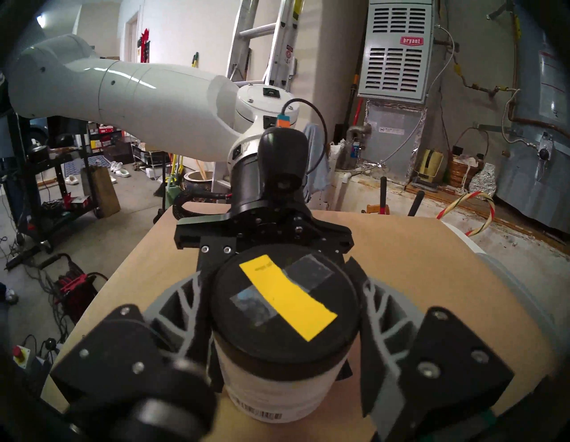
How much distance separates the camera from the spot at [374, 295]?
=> Roughly 9.1cm
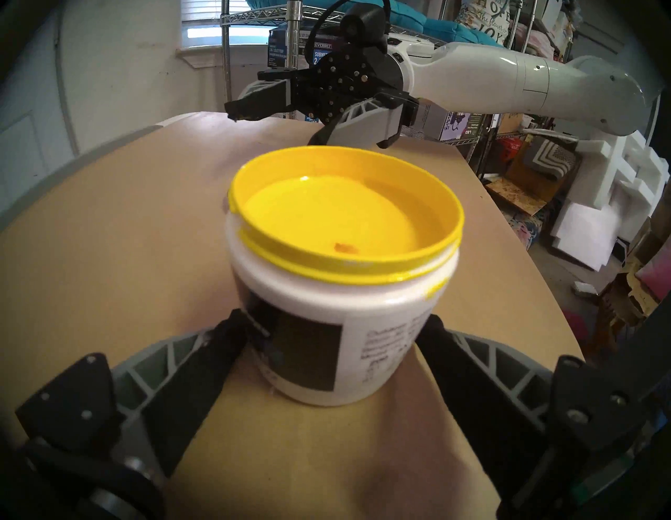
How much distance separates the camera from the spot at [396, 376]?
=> Roughly 11.1cm
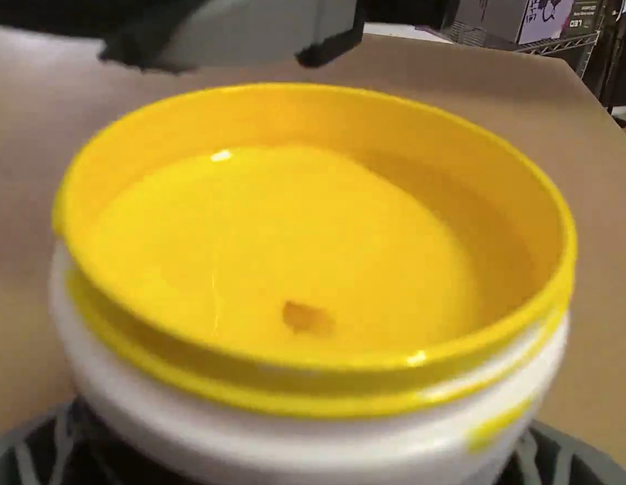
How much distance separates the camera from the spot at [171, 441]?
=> Roughly 6.0cm
